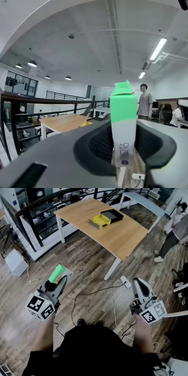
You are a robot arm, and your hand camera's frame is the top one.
What's the 3D distance the spot at pixel [131, 28] to the spot at pixel [119, 42] (feet)? Number only.
2.5
Along the viewing direction, how far away is the spot at pixel [88, 89] (feet)? Number only.
23.4
Checking: how far is the spot at pixel [95, 107] from my camera right now (feet)? Number only.
11.1
What's the distance from my viewpoint to the spot at pixel [181, 104] (feet)? Number only.
0.5
